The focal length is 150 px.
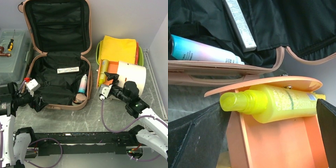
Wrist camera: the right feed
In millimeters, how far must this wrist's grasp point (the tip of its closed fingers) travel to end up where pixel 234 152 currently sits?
60

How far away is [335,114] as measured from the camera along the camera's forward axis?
0.092m

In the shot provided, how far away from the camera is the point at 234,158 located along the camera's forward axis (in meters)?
0.151

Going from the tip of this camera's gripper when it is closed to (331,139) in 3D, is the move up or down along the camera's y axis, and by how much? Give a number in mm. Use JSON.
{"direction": "down", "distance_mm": 21}

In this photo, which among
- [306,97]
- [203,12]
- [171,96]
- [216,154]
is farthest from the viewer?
[203,12]

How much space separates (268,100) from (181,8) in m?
0.308

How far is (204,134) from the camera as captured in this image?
0.343 ft

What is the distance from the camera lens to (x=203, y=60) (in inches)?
11.09

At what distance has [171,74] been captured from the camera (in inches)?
9.27

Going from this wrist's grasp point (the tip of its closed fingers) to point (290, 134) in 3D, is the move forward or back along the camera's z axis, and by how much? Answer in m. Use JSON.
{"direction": "forward", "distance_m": 0.106}

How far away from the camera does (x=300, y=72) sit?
2.036 ft

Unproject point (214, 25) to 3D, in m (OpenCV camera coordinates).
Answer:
(-0.090, -0.145, 0.395)

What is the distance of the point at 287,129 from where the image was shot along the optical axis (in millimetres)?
264

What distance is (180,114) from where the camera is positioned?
0.311 meters

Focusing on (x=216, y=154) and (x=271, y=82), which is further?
(x=271, y=82)

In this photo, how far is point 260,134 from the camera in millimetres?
204

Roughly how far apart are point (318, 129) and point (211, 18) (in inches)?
14.00

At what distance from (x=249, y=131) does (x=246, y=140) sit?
0.045m

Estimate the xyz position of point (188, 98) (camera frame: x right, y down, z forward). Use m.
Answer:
(-0.125, 0.028, 0.329)

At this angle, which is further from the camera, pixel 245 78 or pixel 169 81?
pixel 245 78

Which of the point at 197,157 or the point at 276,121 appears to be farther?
the point at 276,121

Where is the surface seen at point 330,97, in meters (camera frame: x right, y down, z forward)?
(0.307, 0.055, 0.553)

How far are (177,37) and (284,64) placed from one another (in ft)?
1.545

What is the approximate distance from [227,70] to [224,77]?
31 millimetres

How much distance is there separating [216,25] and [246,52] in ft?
0.333

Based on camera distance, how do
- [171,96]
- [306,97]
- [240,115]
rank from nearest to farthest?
[240,115] < [306,97] < [171,96]

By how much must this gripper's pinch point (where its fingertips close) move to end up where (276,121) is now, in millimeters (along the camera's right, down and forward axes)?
(19, 43, 92)
